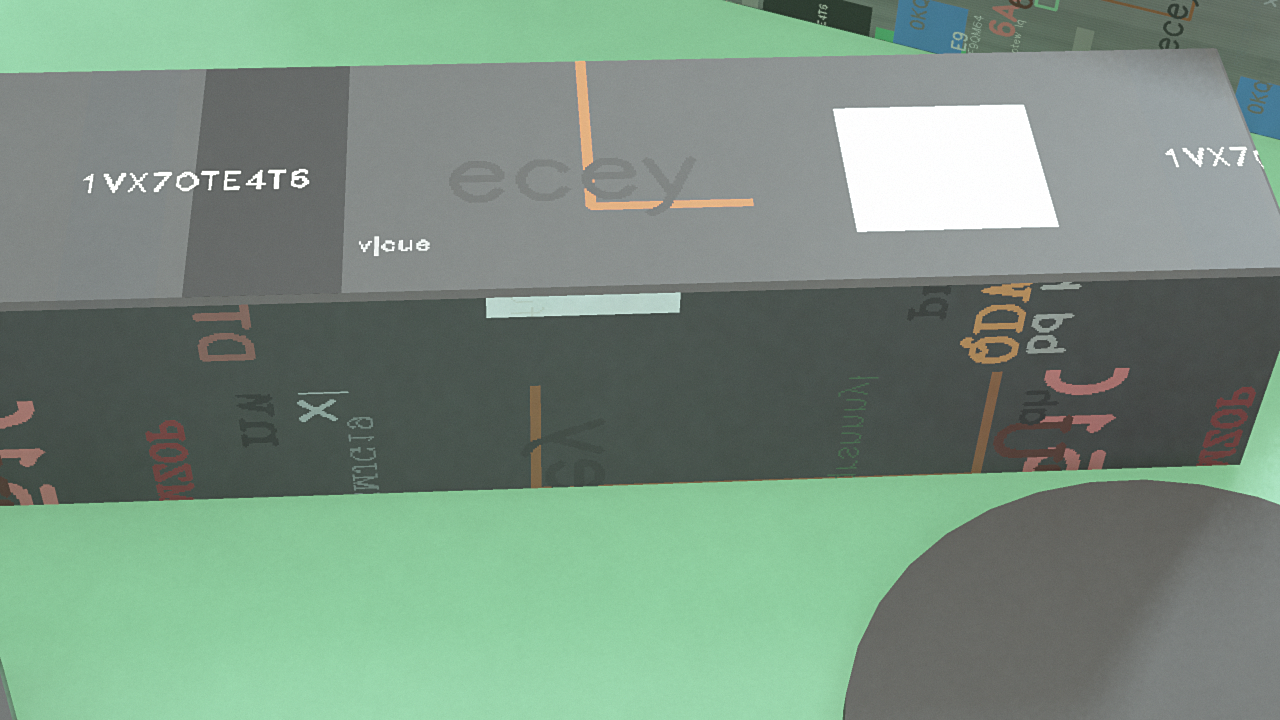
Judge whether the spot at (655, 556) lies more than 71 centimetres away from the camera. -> No
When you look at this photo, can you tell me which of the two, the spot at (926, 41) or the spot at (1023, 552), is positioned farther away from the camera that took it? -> spot at (926, 41)
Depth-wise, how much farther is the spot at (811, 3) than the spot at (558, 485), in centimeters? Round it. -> 7
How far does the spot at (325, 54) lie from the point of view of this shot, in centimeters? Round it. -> 37
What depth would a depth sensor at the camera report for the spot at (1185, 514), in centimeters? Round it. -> 30
